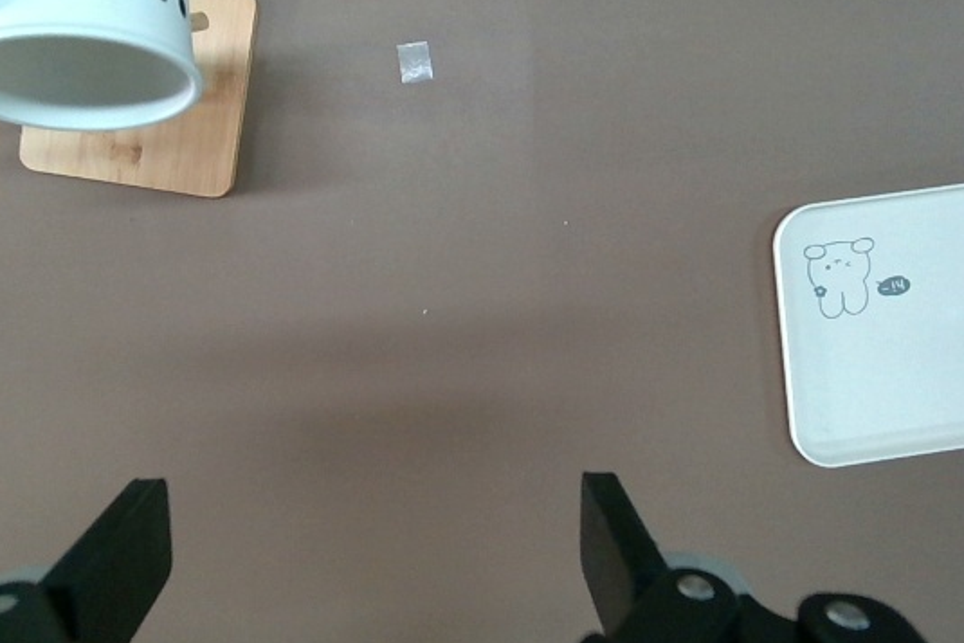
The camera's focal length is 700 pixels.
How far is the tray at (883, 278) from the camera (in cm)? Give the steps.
Real size ≈ 21.8 cm
Opposite edges: (881, 197), (905, 455)
Size in pixels = √((905 - 881)² + (455 - 197)²) = 259 px
Distance from the camera = focal length × real size / size in pixels = 700 × 21.8 / 259 = 58.9 cm
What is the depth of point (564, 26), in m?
0.551
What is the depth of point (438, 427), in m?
0.565
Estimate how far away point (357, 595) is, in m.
0.571
